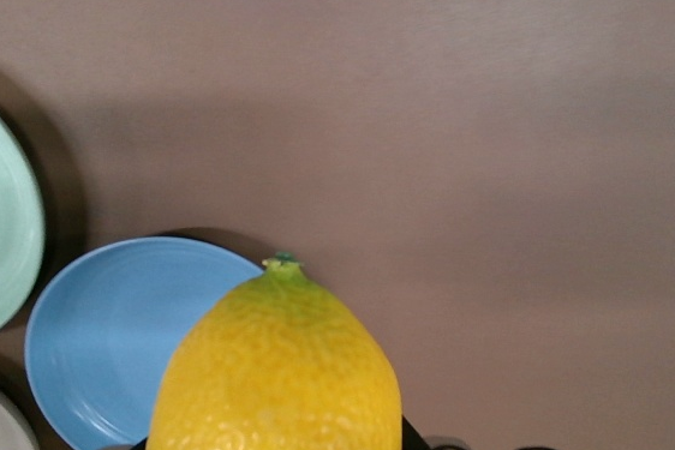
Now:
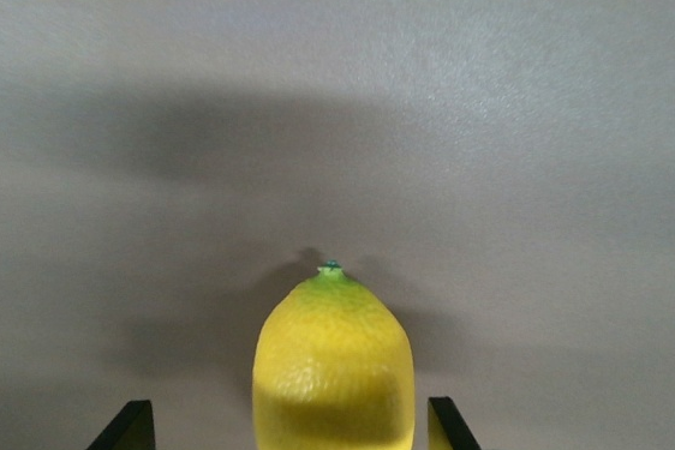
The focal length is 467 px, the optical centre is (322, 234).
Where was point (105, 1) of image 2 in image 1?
[606, 93]
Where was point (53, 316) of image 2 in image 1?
[545, 289]
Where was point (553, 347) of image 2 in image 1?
out of view
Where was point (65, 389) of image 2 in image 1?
[545, 336]
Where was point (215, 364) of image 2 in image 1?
[646, 300]
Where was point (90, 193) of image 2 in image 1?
[581, 208]
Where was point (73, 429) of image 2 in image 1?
[546, 362]
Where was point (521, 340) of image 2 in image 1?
out of view
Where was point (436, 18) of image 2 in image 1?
out of view
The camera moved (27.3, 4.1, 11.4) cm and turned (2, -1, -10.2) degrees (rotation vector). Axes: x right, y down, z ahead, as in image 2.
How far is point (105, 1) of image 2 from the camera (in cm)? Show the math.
Same point in image 1: (606, 93)
Lens distortion: small
With the camera's turn undone = (606, 93) rotated by (-2, 1, 10.2) degrees = (634, 162)
Shift in x = 634 - 105 = 529 px
Pixels from centre = 634 - 322 = 312 px
Depth = (focal length * move right - pixels from centre * move ahead) / shift = (467 * 27.3 - 312 * 11.4) / 529 = (12749.1 - 3556.8) / 529 = 9192.3 / 529 = 17.4 cm
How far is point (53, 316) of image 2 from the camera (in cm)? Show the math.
Same point in image 1: (545, 289)
Lens distortion: small
With the camera's turn undone = (545, 289) rotated by (-2, 1, 10.2) degrees = (542, 346)
Shift in x = 542 - 53 = 489 px
Pixels from centre = 542 - 322 = 220 px
Depth = (focal length * move right - pixels from centre * move ahead) / shift = (467 * 27.3 - 220 * 11.4) / 489 = (12749.1 - 2508) / 489 = 10241.1 / 489 = 20.9 cm
